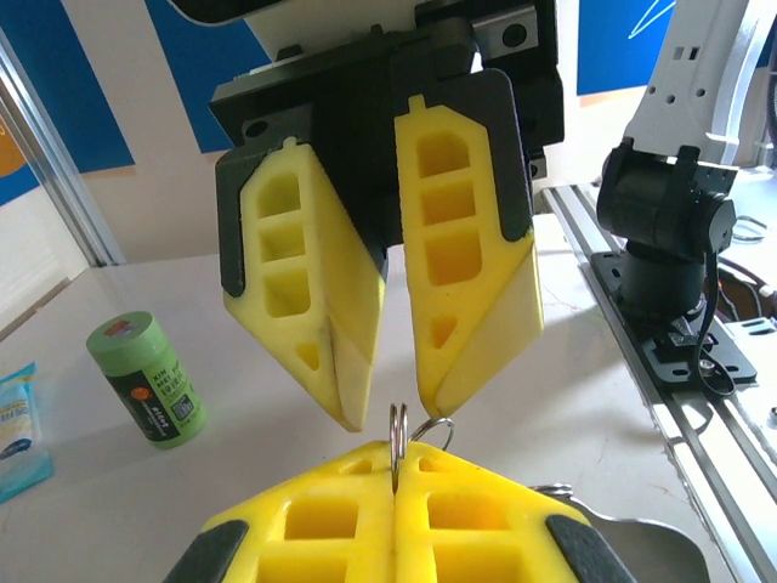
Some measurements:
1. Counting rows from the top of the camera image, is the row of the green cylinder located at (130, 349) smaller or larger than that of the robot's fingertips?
Smaller.
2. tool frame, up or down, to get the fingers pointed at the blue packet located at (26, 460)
down
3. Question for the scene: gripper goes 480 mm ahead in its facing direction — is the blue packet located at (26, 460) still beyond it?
Nope.
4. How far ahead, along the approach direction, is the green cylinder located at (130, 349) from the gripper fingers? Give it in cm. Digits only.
22.0
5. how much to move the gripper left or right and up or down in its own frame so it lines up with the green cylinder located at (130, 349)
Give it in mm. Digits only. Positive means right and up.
(-190, -114)
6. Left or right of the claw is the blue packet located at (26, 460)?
left
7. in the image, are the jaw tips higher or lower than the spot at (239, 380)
Lower.
